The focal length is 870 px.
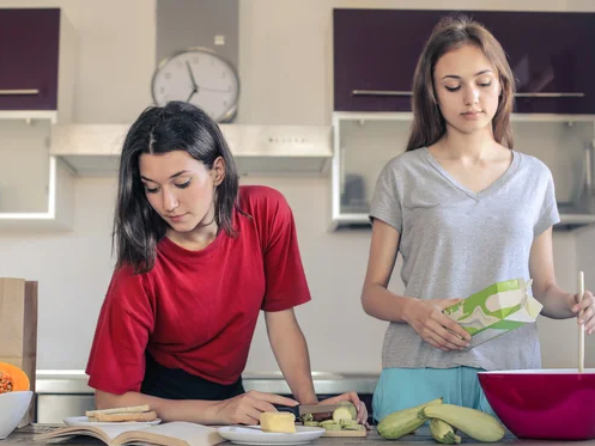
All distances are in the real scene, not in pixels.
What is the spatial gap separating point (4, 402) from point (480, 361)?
86cm

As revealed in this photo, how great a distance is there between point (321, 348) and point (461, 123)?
1.77 metres

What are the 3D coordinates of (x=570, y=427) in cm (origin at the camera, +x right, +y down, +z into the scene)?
(38, 28, 121)

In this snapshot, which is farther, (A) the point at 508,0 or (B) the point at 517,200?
(A) the point at 508,0

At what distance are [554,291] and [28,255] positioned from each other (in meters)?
2.26

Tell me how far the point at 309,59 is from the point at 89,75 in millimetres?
870

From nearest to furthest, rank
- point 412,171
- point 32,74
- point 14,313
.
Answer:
point 14,313 < point 412,171 < point 32,74

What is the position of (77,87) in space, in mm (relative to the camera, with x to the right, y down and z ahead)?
(-863, -530, 3406)

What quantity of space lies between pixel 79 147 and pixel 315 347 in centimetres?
116

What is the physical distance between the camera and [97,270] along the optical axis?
133 inches

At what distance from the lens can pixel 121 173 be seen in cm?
167

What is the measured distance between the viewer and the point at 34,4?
3.47 meters

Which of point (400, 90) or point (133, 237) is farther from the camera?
point (400, 90)

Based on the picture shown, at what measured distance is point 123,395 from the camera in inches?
62.6

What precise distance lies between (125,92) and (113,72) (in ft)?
0.32

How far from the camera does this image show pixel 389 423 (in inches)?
48.4

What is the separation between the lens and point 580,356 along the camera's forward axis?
50.0 inches

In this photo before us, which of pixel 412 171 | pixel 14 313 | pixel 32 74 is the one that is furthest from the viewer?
pixel 32 74

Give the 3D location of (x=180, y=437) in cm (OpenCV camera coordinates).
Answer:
(-16, 29, 116)

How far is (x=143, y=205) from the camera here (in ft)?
5.57

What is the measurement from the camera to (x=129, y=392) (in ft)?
5.22

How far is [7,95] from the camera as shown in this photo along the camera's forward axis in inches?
121

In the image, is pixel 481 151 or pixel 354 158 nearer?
pixel 481 151
